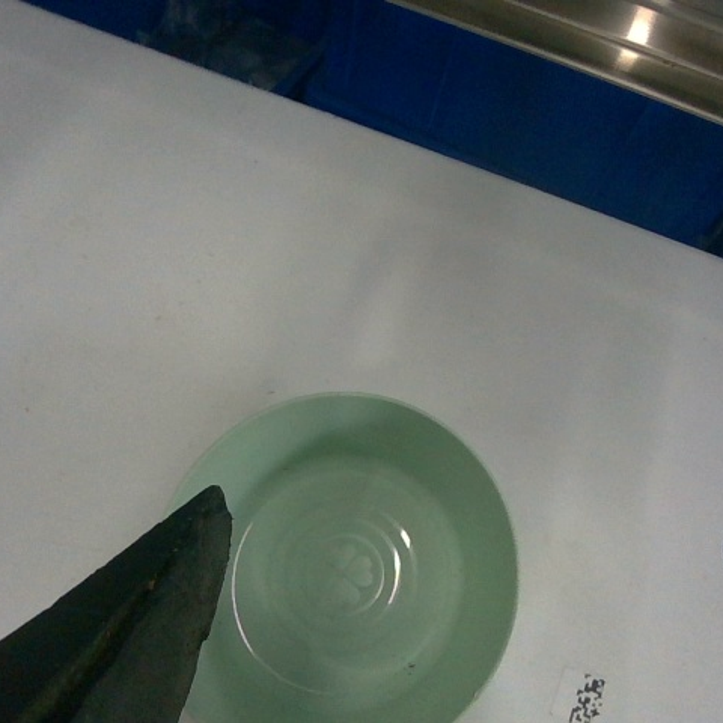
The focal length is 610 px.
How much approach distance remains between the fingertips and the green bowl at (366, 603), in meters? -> 0.08 meters
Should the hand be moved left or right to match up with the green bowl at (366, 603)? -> left
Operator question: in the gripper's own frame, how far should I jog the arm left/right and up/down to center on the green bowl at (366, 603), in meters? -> left: 0.03 meters, down: 0.12 meters
